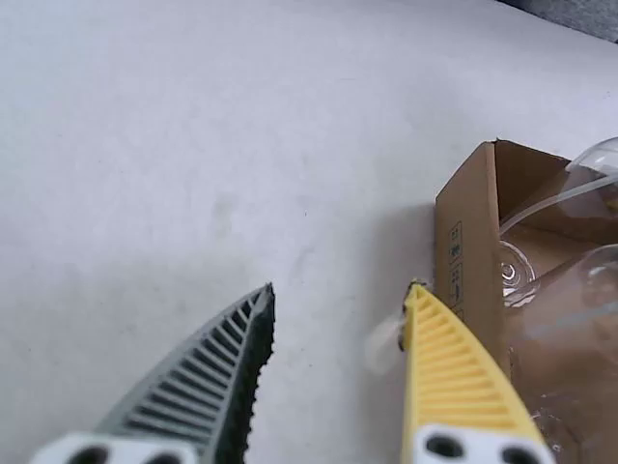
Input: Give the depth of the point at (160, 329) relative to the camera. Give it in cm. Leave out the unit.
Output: 19.8
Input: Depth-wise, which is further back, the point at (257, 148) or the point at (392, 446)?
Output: point at (257, 148)
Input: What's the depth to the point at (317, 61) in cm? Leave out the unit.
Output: 29.9
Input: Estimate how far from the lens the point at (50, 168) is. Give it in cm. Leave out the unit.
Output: 22.3
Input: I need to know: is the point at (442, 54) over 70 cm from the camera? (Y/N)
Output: N
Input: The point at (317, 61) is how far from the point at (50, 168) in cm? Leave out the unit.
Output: 17.8
